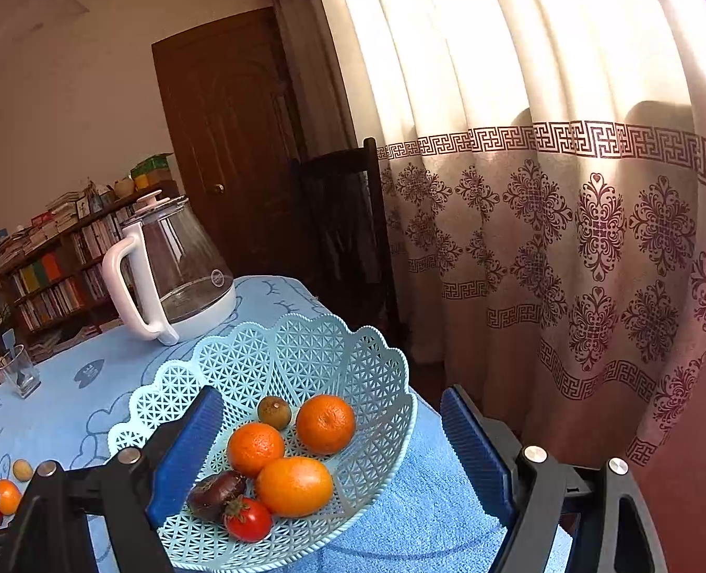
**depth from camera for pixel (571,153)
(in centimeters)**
About 36.1 cm from the camera.

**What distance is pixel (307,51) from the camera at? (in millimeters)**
1306 mm, roughly.

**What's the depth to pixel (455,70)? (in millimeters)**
Roughly 513 mm.

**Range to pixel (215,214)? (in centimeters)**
Roughly 183.9 cm from the viewpoint.

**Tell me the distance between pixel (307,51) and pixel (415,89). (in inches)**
About 39.8 in.

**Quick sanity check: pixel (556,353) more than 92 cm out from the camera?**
no

